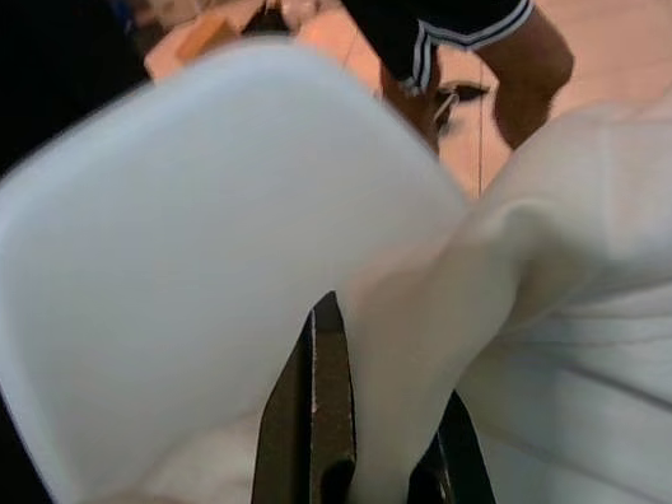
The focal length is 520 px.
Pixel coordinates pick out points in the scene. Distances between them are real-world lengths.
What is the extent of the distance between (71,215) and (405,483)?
12.79 inches

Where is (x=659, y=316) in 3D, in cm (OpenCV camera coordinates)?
(5.5, 1.1, 9.0)

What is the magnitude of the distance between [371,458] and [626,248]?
0.161 feet

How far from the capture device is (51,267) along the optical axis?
327 mm

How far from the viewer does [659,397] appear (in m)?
0.095

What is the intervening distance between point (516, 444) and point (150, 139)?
30.8 centimetres

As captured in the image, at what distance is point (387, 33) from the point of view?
0.875 m

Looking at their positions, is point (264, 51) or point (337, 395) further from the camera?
point (264, 51)

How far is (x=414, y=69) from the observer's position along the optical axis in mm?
912

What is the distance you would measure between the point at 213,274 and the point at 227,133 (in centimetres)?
9.7

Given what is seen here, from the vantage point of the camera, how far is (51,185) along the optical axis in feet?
1.074

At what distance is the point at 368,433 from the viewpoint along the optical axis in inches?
2.70

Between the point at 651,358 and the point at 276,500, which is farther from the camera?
the point at 651,358

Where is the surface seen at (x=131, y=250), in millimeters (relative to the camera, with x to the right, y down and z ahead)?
(-136, -1, 343)

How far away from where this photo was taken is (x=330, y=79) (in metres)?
0.350

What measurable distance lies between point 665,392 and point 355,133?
28.6cm

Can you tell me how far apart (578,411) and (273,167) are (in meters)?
0.286

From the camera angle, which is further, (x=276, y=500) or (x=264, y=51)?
(x=264, y=51)

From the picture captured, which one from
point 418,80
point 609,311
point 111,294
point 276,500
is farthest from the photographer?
point 418,80

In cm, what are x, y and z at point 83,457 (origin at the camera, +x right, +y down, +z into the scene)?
(-16.2, 13.2, 33.1)

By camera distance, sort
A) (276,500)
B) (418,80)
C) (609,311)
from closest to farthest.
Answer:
(276,500)
(609,311)
(418,80)

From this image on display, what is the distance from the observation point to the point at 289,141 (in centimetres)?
35.6

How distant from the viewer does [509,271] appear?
7.4 cm
